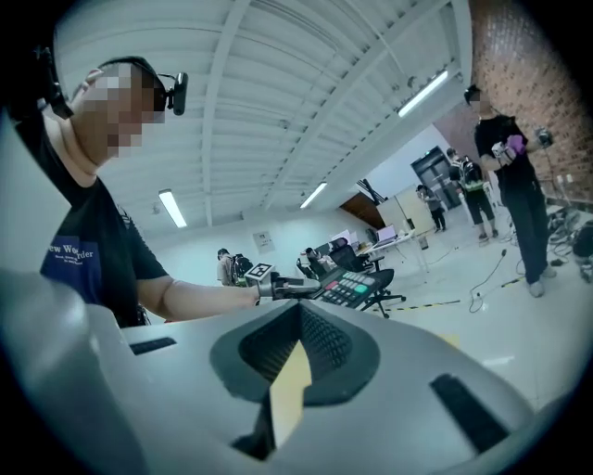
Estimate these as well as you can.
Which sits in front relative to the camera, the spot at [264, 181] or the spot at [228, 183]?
The spot at [228, 183] is closest.
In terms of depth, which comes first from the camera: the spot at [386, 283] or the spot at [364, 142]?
The closer one is the spot at [386, 283].
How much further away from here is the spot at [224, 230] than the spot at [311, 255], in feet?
by 2.1 feet
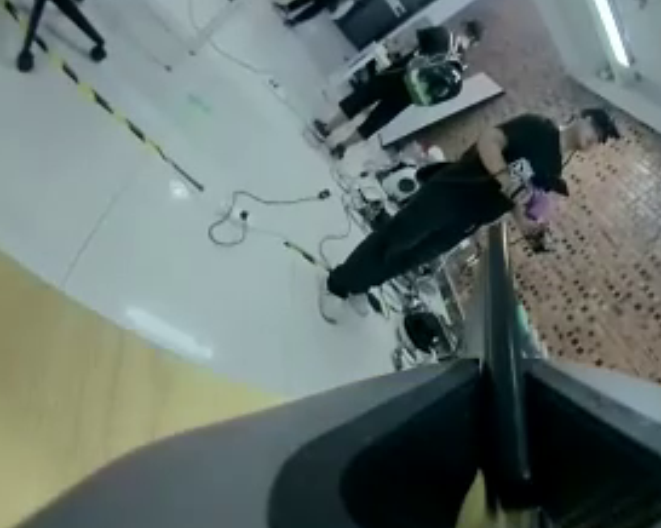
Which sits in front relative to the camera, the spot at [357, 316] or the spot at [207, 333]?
The spot at [207, 333] is closest.
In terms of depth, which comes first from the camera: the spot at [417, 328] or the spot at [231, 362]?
The closer one is the spot at [231, 362].
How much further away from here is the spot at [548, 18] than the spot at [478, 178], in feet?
by 4.0 feet
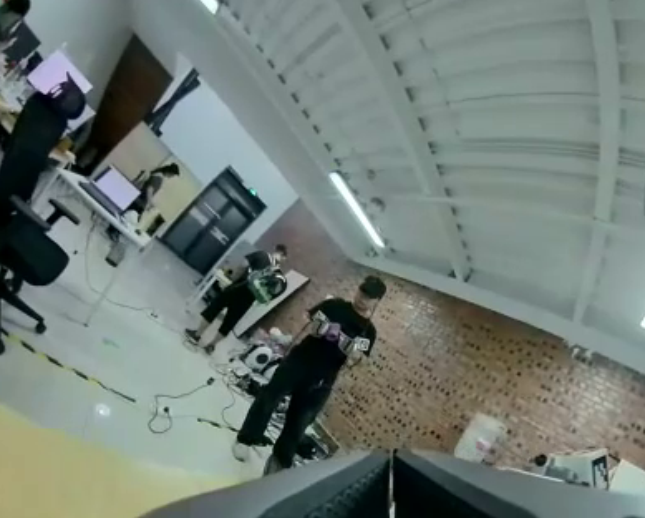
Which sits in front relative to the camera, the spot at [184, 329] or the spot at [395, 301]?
The spot at [184, 329] is closest.
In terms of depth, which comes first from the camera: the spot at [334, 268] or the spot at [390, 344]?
The closer one is the spot at [390, 344].
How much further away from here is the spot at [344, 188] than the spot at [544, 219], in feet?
by 4.4 feet
